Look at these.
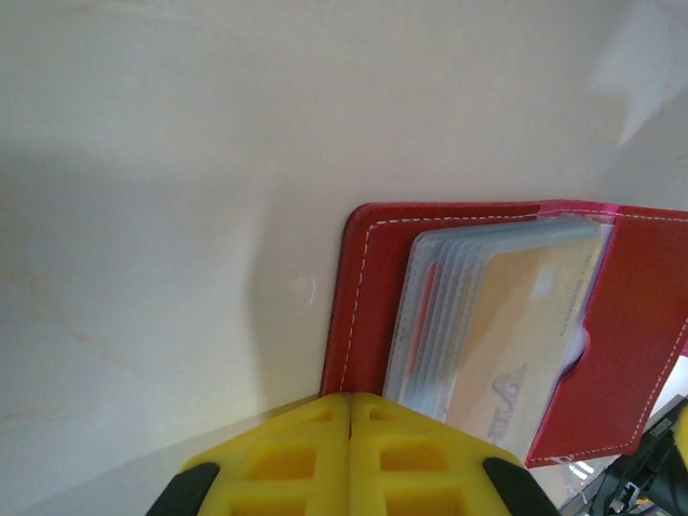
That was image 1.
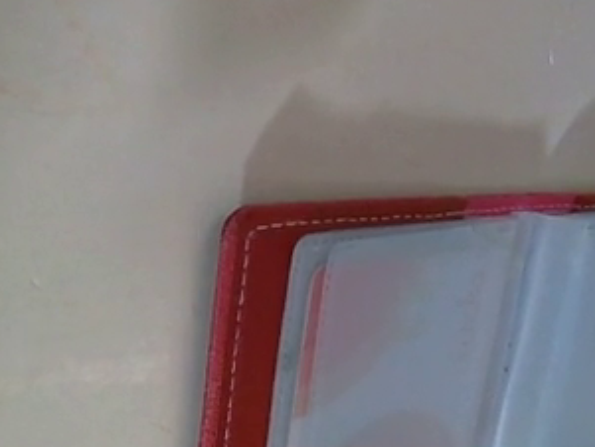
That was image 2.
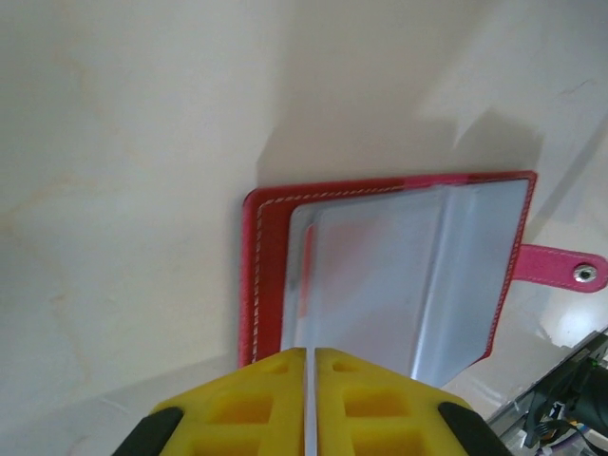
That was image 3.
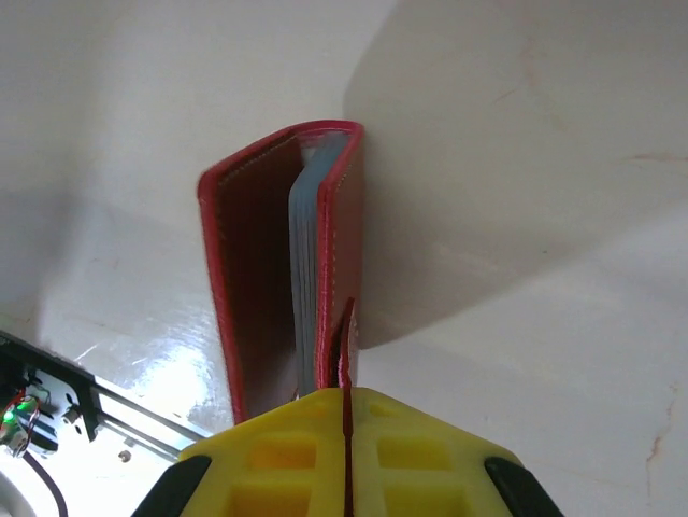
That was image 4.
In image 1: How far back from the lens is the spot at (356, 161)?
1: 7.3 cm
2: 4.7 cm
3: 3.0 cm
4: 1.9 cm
1
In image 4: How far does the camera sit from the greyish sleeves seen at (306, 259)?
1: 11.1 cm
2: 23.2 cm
1
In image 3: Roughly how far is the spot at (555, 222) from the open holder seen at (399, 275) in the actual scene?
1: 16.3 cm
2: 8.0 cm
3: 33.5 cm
1
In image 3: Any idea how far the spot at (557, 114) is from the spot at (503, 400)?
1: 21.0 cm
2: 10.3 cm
1
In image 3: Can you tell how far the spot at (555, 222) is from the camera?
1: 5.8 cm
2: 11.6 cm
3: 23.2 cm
3
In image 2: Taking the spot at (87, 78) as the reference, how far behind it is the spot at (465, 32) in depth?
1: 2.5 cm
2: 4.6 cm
2
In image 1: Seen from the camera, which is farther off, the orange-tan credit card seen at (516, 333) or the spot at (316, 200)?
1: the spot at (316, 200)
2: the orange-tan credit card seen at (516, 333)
2
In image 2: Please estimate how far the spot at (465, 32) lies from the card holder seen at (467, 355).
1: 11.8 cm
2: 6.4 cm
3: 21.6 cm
2
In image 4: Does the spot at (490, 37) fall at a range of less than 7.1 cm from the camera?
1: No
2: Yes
1
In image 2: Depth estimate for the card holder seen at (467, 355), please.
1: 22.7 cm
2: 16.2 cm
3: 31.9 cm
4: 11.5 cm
2
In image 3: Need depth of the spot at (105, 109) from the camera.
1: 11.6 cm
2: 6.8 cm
2
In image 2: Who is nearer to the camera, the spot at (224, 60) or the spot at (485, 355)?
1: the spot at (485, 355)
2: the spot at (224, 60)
2
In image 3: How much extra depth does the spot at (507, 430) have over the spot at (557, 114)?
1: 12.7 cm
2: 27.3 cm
1
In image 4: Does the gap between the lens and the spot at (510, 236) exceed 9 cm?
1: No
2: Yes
2
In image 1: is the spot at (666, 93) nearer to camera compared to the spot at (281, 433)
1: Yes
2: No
2
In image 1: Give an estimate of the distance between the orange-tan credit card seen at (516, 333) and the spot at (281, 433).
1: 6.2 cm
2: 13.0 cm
1
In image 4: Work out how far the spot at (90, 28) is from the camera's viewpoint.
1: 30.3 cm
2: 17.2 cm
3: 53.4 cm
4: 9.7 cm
2
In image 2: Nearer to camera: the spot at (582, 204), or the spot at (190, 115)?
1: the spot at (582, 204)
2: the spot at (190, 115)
2
